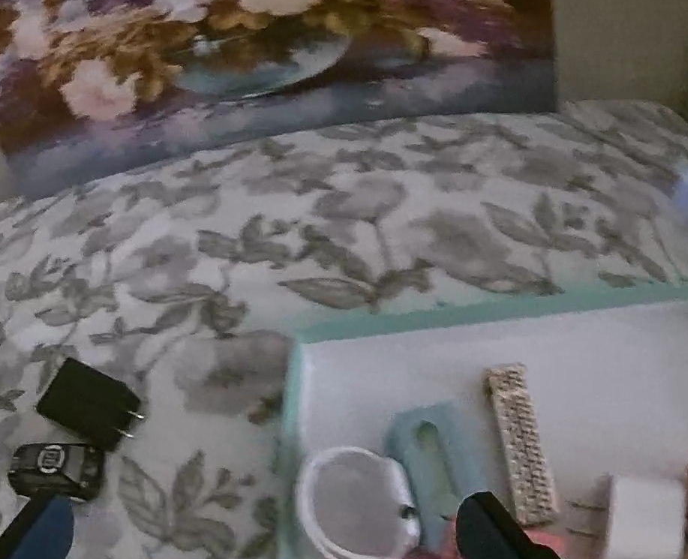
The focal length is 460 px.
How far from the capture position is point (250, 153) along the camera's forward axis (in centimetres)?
41.2

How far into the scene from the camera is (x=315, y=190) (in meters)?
0.36

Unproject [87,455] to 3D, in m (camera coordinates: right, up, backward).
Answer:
(-0.138, -0.093, -0.209)

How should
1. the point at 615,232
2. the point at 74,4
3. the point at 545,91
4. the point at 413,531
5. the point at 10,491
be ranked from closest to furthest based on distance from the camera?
the point at 413,531
the point at 10,491
the point at 615,232
the point at 74,4
the point at 545,91

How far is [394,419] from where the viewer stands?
20.5 cm

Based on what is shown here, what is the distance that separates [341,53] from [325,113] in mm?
61

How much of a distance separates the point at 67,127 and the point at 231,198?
0.702 ft

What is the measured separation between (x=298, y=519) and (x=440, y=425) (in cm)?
7.8

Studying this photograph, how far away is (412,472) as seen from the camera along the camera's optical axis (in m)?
0.19

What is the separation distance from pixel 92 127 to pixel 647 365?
1.657 feet

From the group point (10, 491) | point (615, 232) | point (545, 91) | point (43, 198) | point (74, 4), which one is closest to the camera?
point (10, 491)

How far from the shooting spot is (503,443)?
194 millimetres

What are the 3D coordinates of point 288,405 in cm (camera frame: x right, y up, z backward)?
(-2.5, -5.8, -20.5)

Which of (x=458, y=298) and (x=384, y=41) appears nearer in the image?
(x=458, y=298)

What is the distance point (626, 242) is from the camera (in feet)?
0.94

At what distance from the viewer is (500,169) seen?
0.35 metres

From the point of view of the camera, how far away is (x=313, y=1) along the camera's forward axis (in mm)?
350

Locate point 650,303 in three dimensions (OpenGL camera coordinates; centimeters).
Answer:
(18.5, -0.5, -23.3)

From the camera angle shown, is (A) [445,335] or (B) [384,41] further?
(B) [384,41]

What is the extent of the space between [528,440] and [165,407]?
0.647 ft

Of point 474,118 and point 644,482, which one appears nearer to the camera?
point 644,482

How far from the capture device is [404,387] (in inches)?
9.16

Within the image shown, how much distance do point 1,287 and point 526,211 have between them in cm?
45.6
